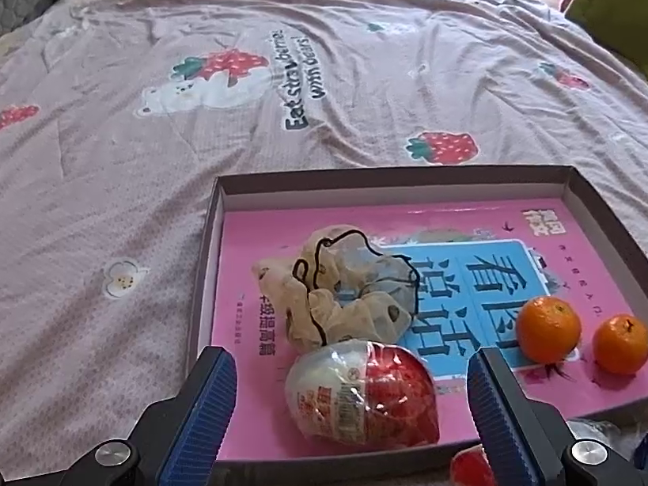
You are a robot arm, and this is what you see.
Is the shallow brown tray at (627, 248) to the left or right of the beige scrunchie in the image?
right
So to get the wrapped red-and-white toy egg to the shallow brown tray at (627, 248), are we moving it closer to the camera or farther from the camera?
farther
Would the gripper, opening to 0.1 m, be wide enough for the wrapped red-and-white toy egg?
yes
